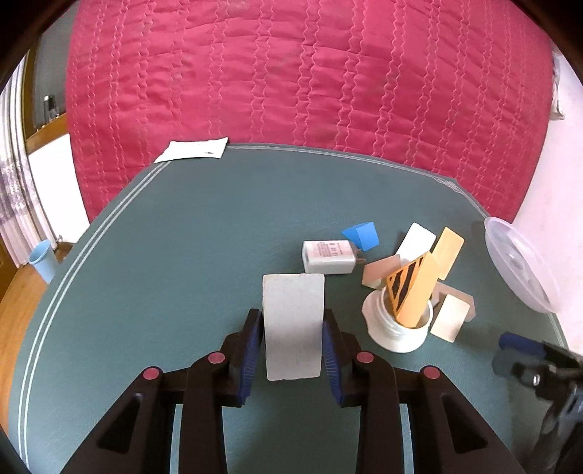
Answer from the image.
The spot at (218, 247) nearer to the lens than the spot at (218, 397)? Return a boolean.
=> false
The spot at (294, 151) nearer to the lens than the spot at (293, 263)? Return a boolean.
=> false
The spot at (233, 173) nearer to the lens than the spot at (160, 355)? Return a boolean.
=> false
